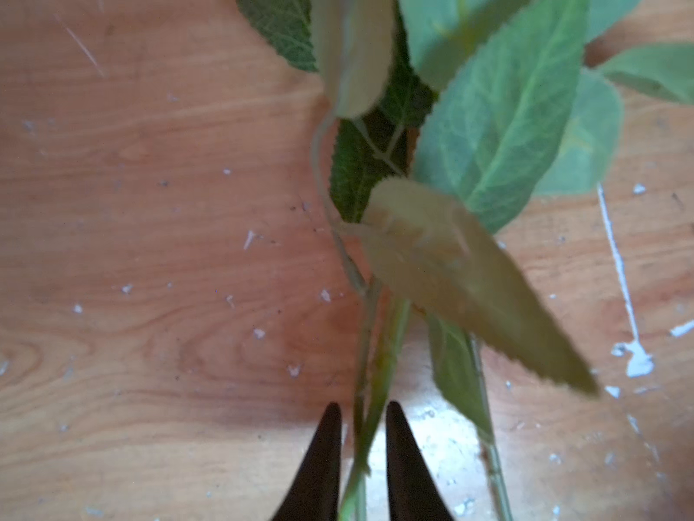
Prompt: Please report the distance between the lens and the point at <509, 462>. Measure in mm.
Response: The camera is 111 mm from the point at <509, 462>.

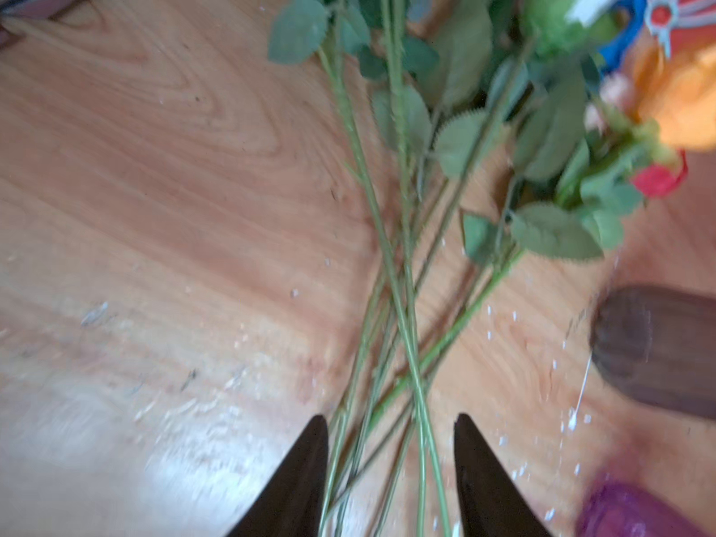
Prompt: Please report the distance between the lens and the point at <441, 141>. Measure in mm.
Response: The camera is 170 mm from the point at <441, 141>.

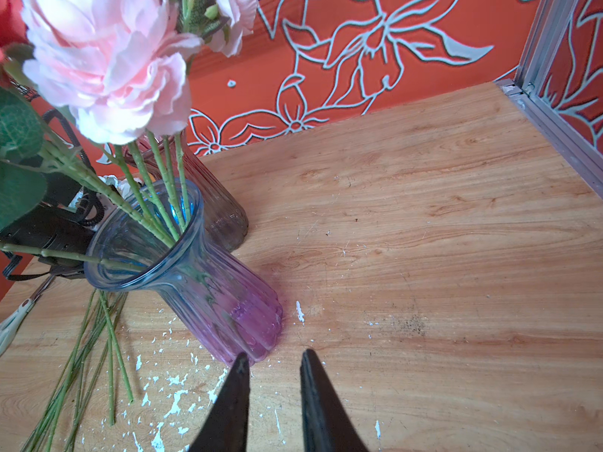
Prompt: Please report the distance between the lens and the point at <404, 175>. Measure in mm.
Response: The camera is 445 mm from the point at <404, 175>.

